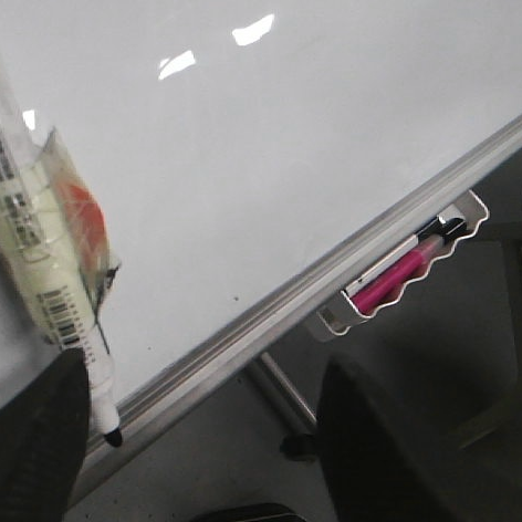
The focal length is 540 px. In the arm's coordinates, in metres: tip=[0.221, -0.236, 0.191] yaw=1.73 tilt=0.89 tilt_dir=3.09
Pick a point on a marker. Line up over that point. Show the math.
Marker: at (45, 217)
Going straight down, the gripper lands at: (138, 444)
Error right in the image ≈ -0.039 m
Error up in the image ≈ 0.041 m
Image right, in the arm's axes = (cos(yaw), sin(yaw)) = (cos(1.73), sin(1.73)) = (-0.159, 0.987)
Image up, in the arm's axes = (-sin(yaw), cos(yaw)) = (-0.987, -0.159)
Move = error right * image right + error up * image up = -0.039 * (-0.159, 0.987) + 0.041 * (-0.987, -0.159) = (-0.034, -0.045) m
New position = tip + move = (0.221, -0.236) + (-0.034, -0.045) = (0.187, -0.281) m
Distance to move = sqrt((-0.034)^2 + (-0.045)^2) = 0.056 m
Lined up before the move (within 0.02 m)? 0.056 >= 0.02, so no
